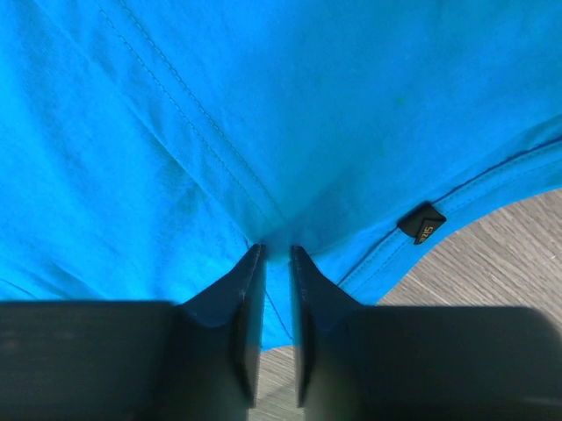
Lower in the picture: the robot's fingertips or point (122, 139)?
The robot's fingertips are lower in the picture.
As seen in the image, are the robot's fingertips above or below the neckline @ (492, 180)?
The robot's fingertips appear below the neckline @ (492, 180) in the image.
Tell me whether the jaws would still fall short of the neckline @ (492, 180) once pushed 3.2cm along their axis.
No.
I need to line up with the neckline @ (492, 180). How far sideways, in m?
About 0.086m to the right.
